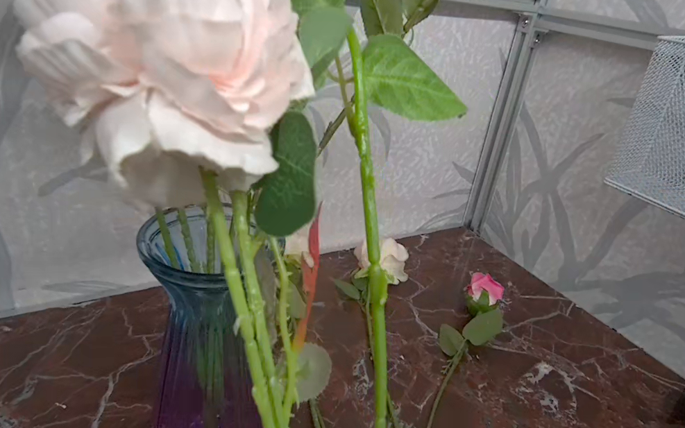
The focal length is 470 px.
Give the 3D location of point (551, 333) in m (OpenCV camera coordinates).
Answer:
(0.298, 0.162, 0.666)

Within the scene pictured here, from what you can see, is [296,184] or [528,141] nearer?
[296,184]

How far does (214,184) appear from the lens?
0.12m

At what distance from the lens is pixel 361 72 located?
18.0cm

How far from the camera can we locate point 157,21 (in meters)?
0.10

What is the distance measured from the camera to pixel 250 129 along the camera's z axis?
0.363 ft

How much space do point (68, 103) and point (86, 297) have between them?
0.56m

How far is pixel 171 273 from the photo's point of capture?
29.0 centimetres

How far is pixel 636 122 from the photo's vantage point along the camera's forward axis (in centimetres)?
62.3

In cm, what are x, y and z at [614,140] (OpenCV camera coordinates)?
(42.6, -10.5, 75.4)

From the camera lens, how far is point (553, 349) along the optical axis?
633 mm

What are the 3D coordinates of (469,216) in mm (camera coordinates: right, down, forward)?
(262, 10, 981)

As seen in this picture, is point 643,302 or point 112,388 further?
point 643,302

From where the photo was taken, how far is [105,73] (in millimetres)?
107

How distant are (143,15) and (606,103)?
0.81 meters

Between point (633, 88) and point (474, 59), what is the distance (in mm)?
246

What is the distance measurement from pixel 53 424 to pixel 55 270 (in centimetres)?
22.2

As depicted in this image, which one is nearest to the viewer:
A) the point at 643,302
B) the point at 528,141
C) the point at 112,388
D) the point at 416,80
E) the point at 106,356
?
the point at 416,80

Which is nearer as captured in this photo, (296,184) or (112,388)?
(296,184)

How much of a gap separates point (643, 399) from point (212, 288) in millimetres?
564

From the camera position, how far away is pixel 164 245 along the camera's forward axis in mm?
324

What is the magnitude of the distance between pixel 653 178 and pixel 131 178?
0.71 metres

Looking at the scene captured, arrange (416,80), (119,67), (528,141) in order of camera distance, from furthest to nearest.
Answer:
(528,141) > (416,80) > (119,67)
